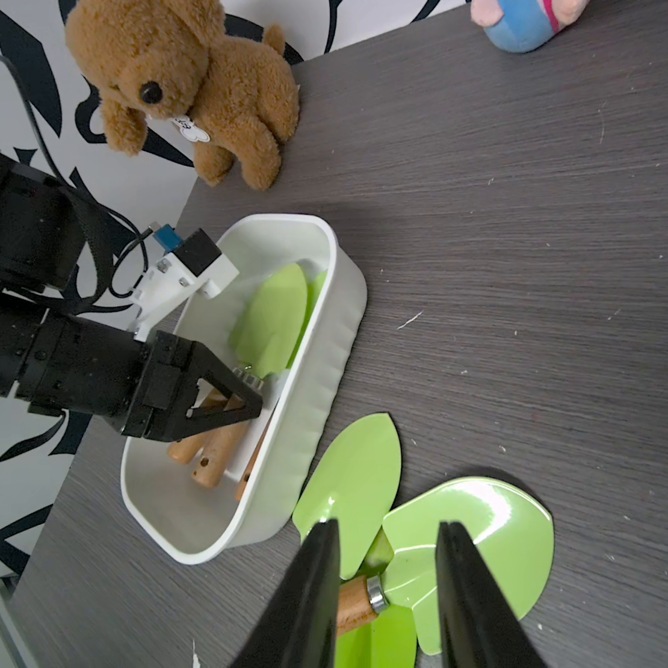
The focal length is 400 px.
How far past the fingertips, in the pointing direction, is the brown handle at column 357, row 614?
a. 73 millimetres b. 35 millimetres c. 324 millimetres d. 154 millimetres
a. 73 millimetres
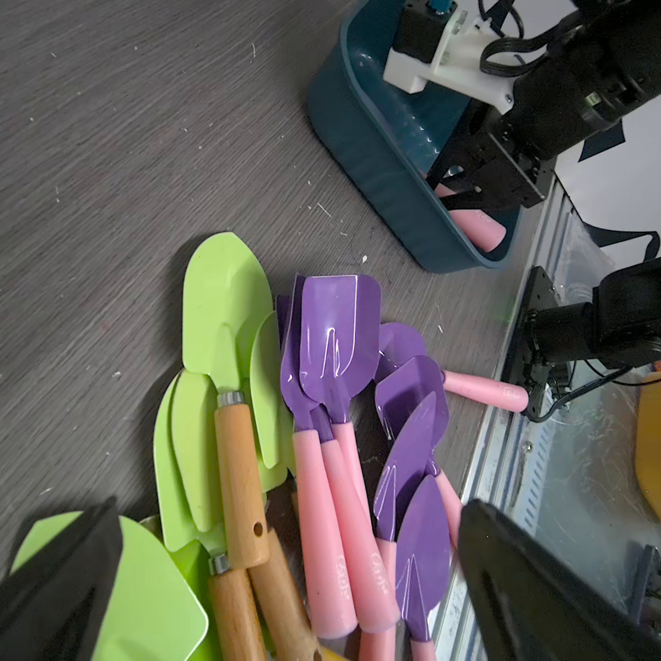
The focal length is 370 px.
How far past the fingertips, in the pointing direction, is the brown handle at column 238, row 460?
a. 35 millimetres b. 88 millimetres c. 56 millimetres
b. 88 millimetres
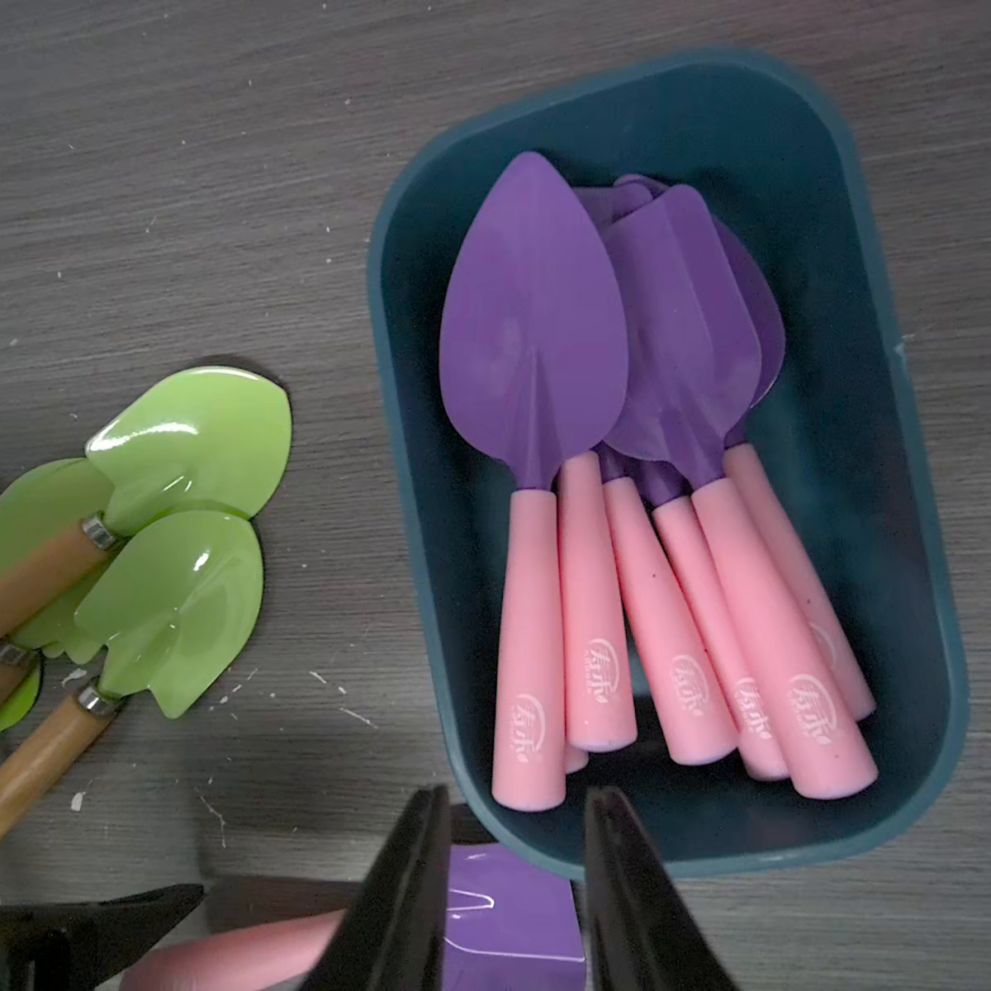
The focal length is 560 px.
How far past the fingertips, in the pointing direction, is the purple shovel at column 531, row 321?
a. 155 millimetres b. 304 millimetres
a. 155 millimetres
